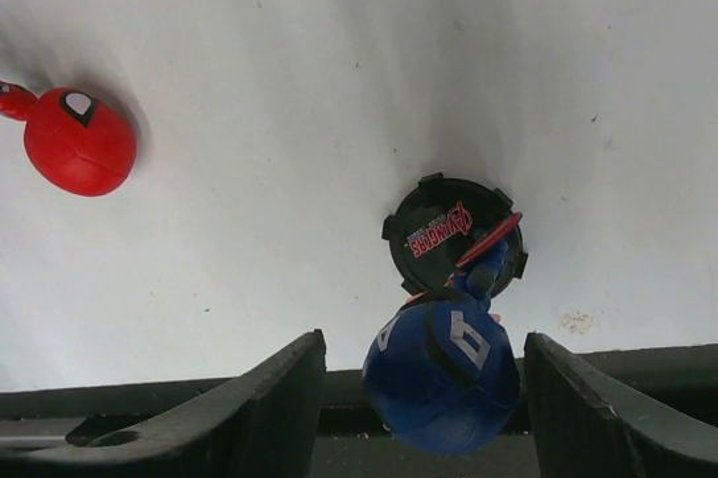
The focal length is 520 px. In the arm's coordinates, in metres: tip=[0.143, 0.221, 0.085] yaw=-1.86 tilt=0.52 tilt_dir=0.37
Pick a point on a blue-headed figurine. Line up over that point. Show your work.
Blue-headed figurine: pixel (442, 373)
Going straight down, the gripper lands at: (424, 344)
Offset right in the picture ≈ 0.013 m
Offset up in the picture ≈ 0.008 m (measured parallel to the ground, though from here the point appears below the landing spot)
Picture right, in the arm's axes = (cos(yaw), sin(yaw)) = (cos(-1.86), sin(-1.86)) = (-0.285, -0.958)
Picture up, in the arm's axes = (-sin(yaw), cos(yaw)) = (0.958, -0.285)
Move = offset right × picture right + offset up × picture up = 0.013 × (-0.285, -0.958) + 0.008 × (0.958, -0.285) = (0.004, -0.015) m
Goal = tip + move = (0.143, 0.221) + (0.004, -0.015) = (0.147, 0.206) m
Length of the move = √(0.004² + (-0.015)²) = 0.016 m
Lined up already (within 0.02 m)? 0.016 < 0.02, so yes
